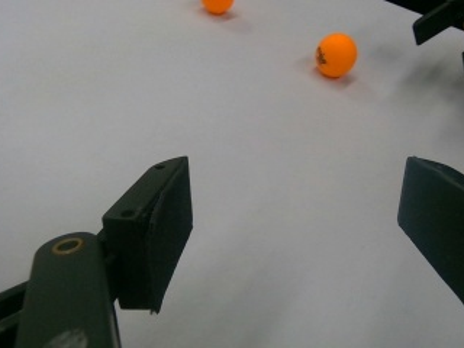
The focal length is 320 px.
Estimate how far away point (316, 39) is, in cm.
36.9
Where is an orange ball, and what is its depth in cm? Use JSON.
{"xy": [337, 50], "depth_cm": 29.1}
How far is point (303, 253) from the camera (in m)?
0.182
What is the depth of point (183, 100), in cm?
25.4
